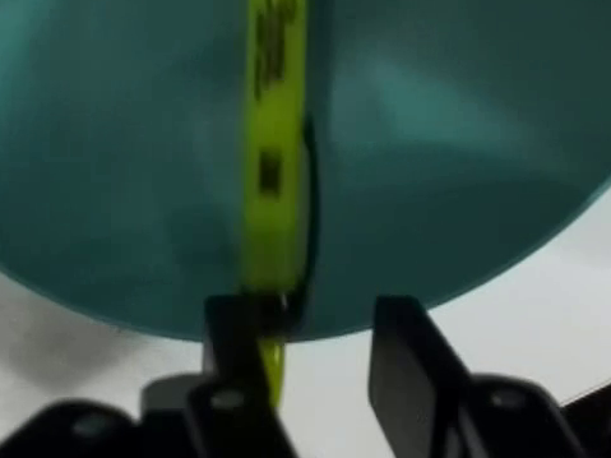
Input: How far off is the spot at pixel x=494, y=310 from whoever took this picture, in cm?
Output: Looks like 32.8 centimeters.
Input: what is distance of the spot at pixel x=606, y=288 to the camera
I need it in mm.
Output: Its depth is about 328 millimeters.
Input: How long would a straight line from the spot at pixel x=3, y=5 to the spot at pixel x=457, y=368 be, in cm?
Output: roughly 14.8 centimeters
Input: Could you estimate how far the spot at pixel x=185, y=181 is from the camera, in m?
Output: Maybe 0.257 meters.
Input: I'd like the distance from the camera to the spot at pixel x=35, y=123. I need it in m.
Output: 0.234 meters.
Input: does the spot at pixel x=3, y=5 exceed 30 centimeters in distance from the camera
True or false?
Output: false
